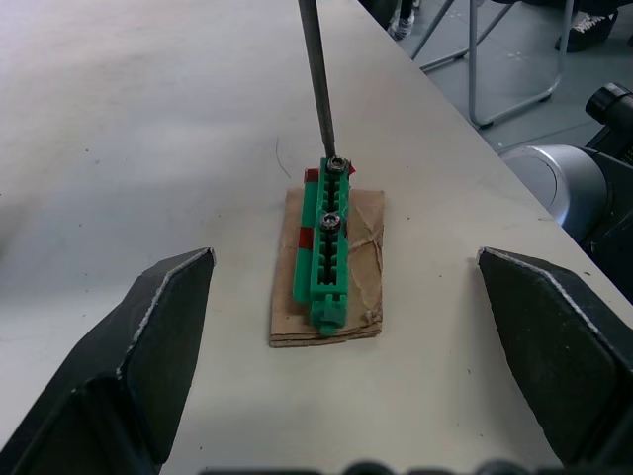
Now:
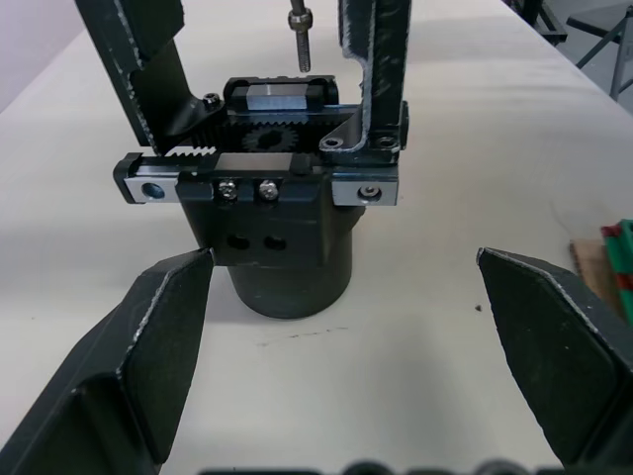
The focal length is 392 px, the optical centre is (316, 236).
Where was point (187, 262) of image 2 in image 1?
on the gripper
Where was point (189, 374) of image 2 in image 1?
on the gripper
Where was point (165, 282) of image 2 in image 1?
on the gripper
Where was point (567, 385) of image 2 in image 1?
on the gripper
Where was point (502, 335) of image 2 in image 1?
on the gripper
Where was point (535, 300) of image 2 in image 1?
on the gripper
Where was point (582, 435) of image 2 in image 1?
on the gripper
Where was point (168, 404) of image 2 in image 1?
on the gripper
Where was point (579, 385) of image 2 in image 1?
on the gripper
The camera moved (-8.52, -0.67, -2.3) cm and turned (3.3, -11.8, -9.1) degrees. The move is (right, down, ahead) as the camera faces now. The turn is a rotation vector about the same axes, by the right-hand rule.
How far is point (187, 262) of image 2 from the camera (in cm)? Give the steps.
In image 1: it moves with the camera, so can't triangulate
Depth: about 8.7 cm
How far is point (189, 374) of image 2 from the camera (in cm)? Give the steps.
In image 1: it moves with the camera, so can't triangulate
Depth: about 8.4 cm
